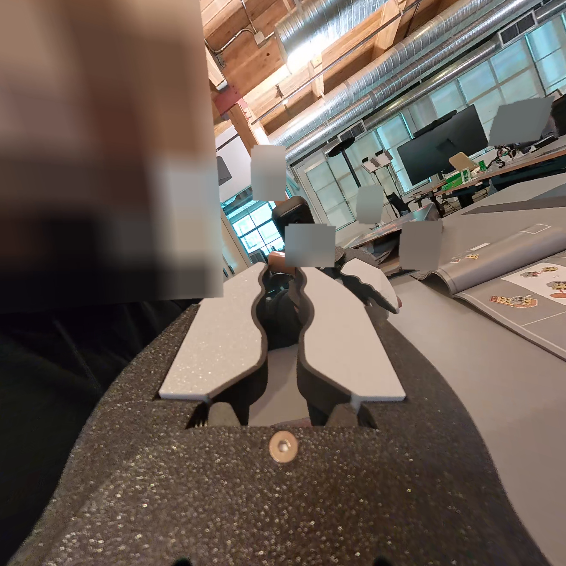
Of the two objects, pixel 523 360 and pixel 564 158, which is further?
pixel 564 158

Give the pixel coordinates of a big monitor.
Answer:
(441, 144)

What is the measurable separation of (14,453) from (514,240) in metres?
0.503

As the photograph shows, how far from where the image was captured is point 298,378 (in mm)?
77

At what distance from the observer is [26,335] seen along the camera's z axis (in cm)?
19.8

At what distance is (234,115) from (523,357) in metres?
3.759

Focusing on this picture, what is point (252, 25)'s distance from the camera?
2692 mm

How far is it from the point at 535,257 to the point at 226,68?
3.845 meters

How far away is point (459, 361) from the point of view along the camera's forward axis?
0.205 metres

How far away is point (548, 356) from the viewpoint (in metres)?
0.170

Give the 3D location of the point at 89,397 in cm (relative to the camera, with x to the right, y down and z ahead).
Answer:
(-17.0, 10.1, 20.9)

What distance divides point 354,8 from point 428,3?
3.201m

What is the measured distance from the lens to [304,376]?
72 mm

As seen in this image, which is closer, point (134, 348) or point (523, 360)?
point (523, 360)

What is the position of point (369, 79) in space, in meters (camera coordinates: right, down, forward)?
(1.476, -3.468, 4.052)

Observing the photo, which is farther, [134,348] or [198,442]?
[134,348]

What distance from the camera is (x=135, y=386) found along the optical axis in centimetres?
6.4

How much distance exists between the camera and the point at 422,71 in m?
4.417
